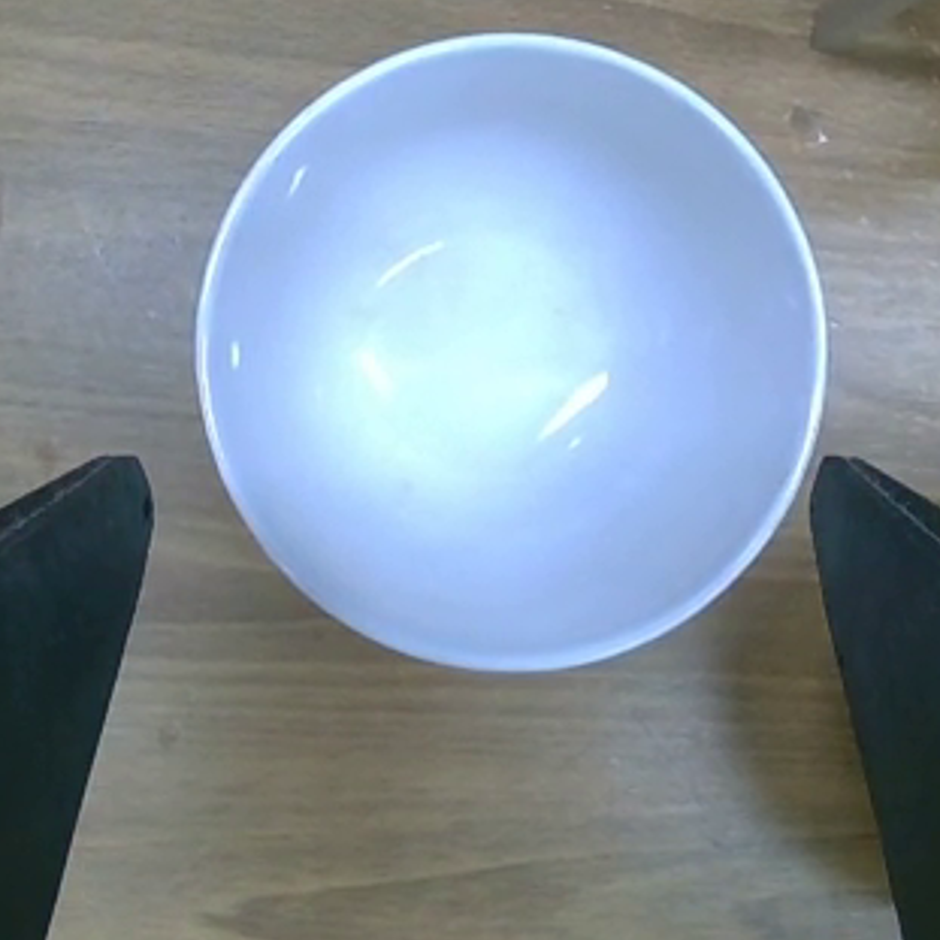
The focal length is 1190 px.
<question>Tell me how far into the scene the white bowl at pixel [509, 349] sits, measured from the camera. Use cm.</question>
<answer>26.1 centimeters.</answer>
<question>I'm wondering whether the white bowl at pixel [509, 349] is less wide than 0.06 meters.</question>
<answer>No.</answer>
